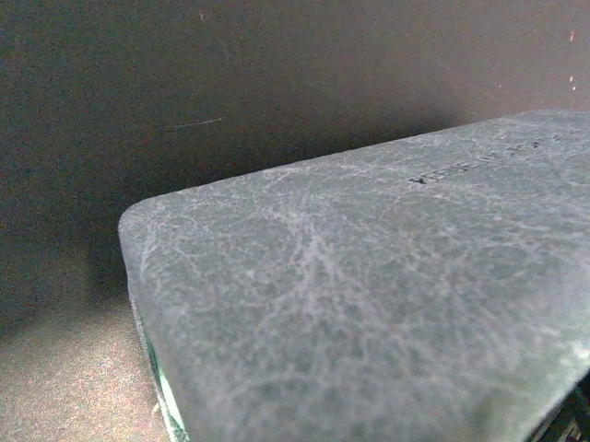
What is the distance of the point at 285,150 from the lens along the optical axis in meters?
0.107

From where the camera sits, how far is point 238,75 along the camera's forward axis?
94 mm

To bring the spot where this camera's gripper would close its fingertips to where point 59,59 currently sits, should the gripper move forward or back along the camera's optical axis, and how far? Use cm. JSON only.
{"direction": "back", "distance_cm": 2.2}

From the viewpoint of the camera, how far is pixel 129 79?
81 mm

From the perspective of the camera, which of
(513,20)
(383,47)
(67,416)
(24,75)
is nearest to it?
(24,75)

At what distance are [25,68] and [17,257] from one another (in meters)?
0.040

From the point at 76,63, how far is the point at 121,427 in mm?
97

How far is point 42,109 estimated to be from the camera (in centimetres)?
7.5

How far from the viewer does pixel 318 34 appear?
102 mm

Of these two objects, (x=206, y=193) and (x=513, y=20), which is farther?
(x=513, y=20)

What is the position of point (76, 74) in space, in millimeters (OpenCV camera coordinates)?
(-47, -32, 76)

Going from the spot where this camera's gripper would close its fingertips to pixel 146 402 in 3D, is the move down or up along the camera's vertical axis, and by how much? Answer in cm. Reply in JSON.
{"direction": "down", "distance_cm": 1.9}

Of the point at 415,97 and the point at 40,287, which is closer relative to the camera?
the point at 40,287

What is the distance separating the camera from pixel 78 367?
9.2 centimetres

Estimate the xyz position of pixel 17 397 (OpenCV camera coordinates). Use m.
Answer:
(-0.067, 0.042, 0.087)

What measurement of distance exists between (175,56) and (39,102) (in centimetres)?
3.1

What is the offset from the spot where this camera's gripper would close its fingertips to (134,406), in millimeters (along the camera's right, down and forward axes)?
(-47, 20, 7)

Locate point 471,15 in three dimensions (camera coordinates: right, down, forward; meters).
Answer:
(0.065, -0.077, 0.132)

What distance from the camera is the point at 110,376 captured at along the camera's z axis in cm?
9.7

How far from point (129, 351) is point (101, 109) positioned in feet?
0.207

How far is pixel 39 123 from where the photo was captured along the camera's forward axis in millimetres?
75

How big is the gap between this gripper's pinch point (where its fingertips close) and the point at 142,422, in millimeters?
54

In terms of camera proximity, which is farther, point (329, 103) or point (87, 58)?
point (329, 103)

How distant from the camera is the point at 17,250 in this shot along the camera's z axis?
0.258ft

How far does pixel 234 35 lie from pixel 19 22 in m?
0.044

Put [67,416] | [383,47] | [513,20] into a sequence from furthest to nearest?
[513,20], [383,47], [67,416]
